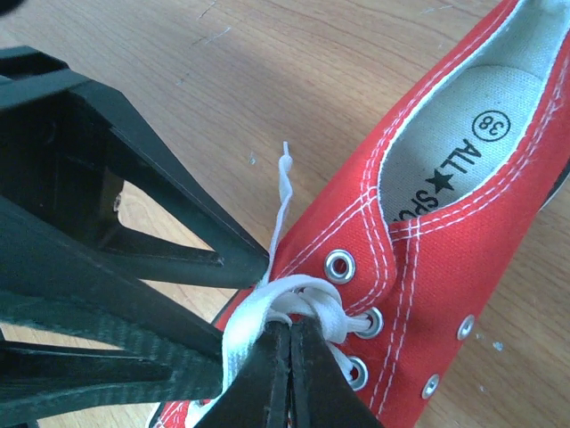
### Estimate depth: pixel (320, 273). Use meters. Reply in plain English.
In this image, the depth of pixel (320, 273) is roughly 0.101 metres.

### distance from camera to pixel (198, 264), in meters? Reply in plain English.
The z-distance from the camera to pixel (198, 264) is 0.122 metres.

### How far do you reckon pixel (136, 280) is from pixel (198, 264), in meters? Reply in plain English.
A string stretched from pixel (136, 280) to pixel (198, 264) would measure 0.049 metres.

